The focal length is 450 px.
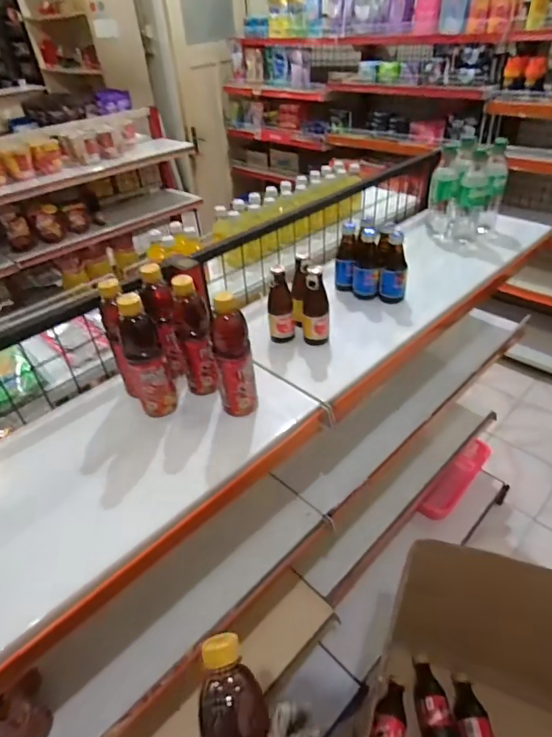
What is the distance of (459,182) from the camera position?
101.5 cm

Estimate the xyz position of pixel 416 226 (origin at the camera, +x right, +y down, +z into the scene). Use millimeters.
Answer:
(394, -400, 1261)

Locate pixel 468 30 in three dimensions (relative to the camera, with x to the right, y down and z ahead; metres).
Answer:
(0.808, -1.419, 1.882)

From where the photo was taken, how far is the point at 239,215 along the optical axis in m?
1.027

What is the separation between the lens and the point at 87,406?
2.410ft

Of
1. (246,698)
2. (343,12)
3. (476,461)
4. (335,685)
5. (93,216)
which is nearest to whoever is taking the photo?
(246,698)

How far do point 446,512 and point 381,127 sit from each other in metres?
1.815

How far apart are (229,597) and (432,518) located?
0.991m

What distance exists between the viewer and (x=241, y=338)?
0.614 m

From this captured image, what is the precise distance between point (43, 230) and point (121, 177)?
1.642 feet

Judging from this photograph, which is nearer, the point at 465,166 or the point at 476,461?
the point at 465,166

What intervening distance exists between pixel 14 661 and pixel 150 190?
218.9cm

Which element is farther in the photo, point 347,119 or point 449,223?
point 347,119

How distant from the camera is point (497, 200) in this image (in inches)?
41.64

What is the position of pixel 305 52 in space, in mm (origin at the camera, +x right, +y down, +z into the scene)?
(158, -1694, 2397)

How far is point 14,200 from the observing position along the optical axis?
1.707 metres

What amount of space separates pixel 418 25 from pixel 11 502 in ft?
7.871

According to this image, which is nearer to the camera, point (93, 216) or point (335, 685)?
point (335, 685)

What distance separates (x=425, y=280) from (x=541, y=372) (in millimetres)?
1137

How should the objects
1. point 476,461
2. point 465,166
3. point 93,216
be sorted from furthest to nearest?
point 93,216, point 476,461, point 465,166

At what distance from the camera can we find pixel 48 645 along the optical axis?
0.472 m

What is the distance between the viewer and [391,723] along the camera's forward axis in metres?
0.831

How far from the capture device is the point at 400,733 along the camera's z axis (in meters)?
0.819
